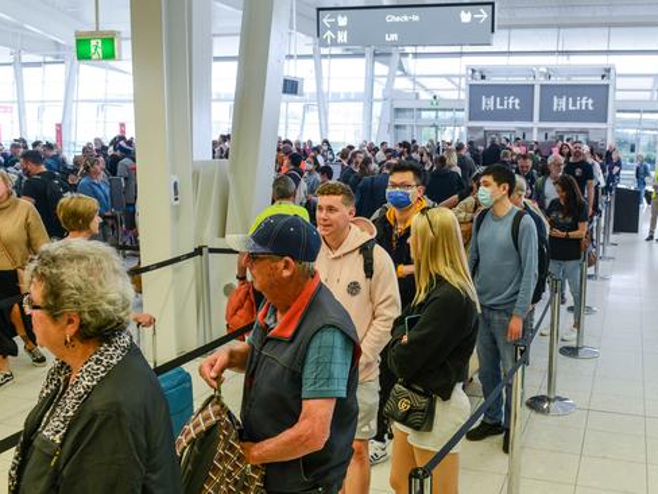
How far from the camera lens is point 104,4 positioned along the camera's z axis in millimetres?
23099

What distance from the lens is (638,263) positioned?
1212 centimetres

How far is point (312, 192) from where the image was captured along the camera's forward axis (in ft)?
37.6

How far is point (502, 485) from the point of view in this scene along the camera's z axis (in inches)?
174

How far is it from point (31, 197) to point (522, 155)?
646 centimetres

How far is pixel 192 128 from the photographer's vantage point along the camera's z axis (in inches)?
278

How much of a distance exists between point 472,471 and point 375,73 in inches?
1000

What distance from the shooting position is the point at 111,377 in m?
1.77

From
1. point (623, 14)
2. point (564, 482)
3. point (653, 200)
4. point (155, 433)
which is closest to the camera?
point (155, 433)

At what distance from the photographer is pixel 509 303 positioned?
4.70 metres

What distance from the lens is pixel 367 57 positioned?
26277mm

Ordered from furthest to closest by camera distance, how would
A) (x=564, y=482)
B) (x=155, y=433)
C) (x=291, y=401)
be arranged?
(x=564, y=482) → (x=291, y=401) → (x=155, y=433)

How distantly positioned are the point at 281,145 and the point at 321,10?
3078mm

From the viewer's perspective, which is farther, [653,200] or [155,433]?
[653,200]

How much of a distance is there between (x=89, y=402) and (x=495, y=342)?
11.7 feet

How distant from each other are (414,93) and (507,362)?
76.4ft

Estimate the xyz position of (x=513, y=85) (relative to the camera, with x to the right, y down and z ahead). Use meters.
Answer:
(4.00, -3.50, 15.86)

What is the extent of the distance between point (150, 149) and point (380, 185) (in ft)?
9.96

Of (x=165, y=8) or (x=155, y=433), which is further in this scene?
(x=165, y=8)

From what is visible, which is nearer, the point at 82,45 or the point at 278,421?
the point at 278,421

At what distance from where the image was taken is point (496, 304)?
4.73m

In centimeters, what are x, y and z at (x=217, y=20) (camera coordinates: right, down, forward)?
(-390, -794, 2623)

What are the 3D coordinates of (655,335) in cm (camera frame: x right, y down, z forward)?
(351, 95, 776)
